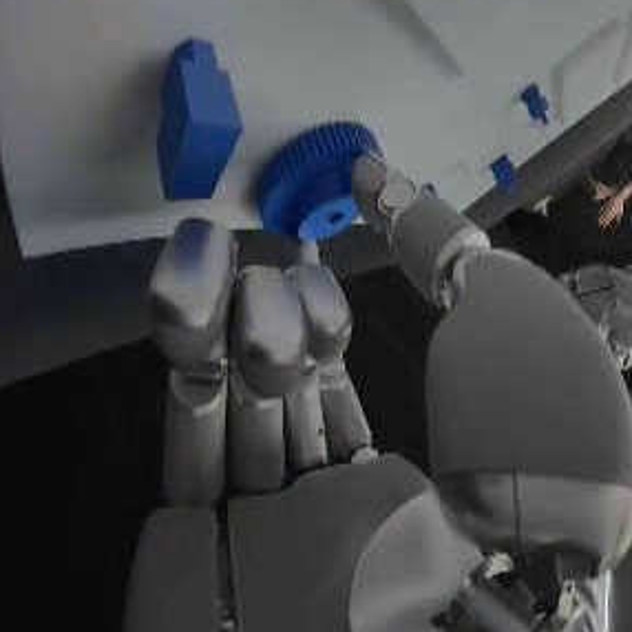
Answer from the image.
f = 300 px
Q1. Locate any block with one point.
A1. (199, 118)

Q2. Where in the image do you see the toothed gear, and how far from the camera (in cm)?
A2. (317, 184), 11.3 cm

